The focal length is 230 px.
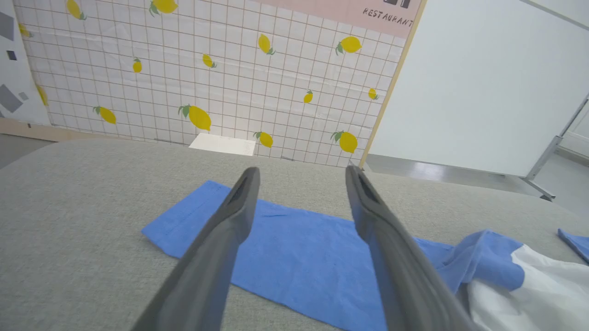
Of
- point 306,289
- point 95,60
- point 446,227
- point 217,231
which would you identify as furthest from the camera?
point 95,60

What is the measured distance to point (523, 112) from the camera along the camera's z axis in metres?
1.110

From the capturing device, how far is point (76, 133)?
0.870 meters

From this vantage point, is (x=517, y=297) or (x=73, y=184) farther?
(x=73, y=184)

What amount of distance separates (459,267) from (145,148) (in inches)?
17.77

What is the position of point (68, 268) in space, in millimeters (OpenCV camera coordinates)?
(-187, 93, 179)

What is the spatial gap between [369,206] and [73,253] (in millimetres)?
256

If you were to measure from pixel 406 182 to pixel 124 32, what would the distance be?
0.925 meters

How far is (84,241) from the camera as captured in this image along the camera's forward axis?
203 mm

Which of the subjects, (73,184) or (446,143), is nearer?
(73,184)

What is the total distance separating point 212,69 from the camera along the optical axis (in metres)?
0.779

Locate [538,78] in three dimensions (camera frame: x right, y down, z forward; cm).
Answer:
(118.3, -38.1, 102.4)

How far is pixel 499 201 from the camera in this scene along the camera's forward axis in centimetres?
43.5

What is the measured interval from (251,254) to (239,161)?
0.625 ft

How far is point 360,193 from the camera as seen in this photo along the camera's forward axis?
92 mm

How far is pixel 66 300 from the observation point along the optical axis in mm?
159

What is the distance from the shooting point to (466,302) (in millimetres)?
217

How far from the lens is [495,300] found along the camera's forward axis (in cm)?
20.6

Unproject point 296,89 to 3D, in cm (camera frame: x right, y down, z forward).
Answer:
(1.1, -25.0, 82.9)

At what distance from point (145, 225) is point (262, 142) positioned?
0.713 m

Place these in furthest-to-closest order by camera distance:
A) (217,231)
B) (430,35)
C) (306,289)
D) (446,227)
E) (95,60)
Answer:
(430,35) > (95,60) > (446,227) > (306,289) > (217,231)

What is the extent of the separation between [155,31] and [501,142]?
1.688m

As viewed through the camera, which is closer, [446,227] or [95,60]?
[446,227]
